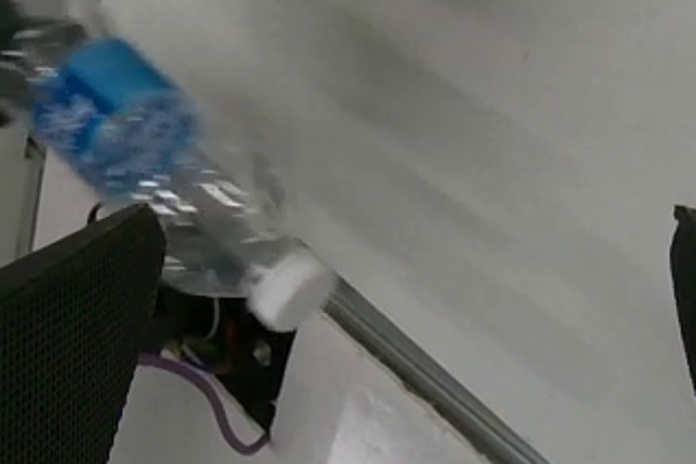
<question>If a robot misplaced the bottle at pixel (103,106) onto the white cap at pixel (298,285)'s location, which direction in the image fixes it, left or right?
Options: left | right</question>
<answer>left</answer>
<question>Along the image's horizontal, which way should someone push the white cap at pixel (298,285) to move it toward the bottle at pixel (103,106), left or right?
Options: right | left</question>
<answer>left</answer>
